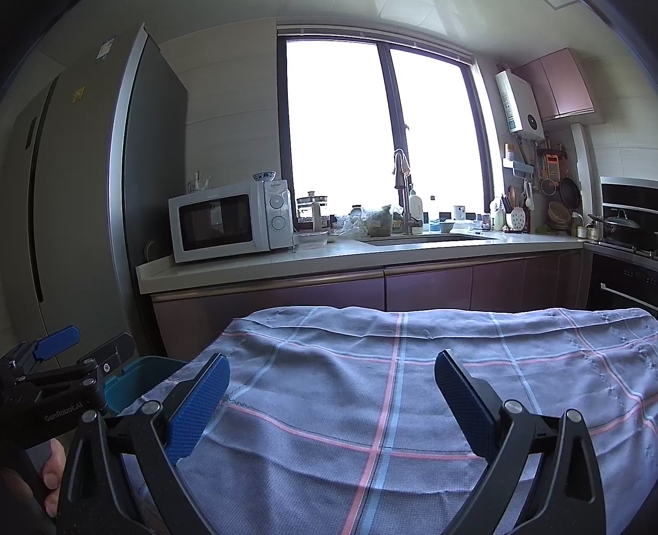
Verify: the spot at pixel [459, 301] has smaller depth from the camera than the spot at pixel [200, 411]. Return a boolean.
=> false
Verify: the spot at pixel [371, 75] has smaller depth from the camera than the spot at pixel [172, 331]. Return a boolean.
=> false
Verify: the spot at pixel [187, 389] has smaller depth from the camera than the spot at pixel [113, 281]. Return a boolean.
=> true
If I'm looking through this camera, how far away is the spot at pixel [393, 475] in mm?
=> 155
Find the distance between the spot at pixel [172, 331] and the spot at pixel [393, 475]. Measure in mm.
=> 763
